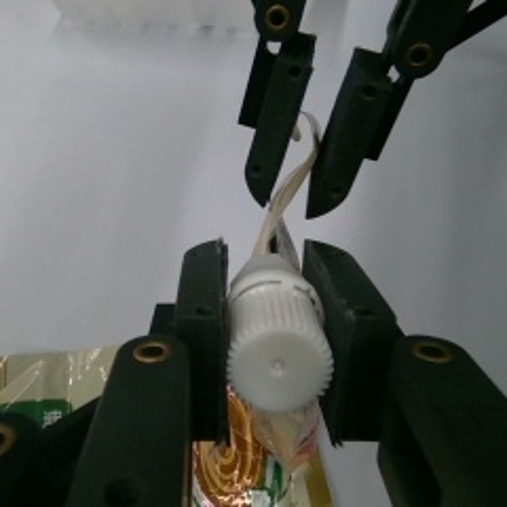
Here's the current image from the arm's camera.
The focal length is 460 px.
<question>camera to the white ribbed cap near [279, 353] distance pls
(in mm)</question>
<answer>The depth is 82 millimetres.</answer>
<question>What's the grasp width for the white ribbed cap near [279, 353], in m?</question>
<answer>Probably around 0.016 metres.</answer>
